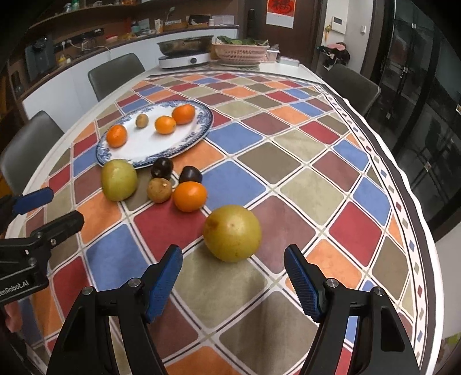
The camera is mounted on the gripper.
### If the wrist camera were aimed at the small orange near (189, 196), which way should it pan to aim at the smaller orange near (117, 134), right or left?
left

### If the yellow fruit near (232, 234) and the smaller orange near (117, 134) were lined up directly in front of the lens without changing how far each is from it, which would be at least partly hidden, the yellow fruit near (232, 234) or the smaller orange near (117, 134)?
the smaller orange

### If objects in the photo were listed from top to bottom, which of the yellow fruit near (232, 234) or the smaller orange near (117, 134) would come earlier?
the smaller orange

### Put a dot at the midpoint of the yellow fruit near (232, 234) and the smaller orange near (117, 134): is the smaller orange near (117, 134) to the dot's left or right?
left

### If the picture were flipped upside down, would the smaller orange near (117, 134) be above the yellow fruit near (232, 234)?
no

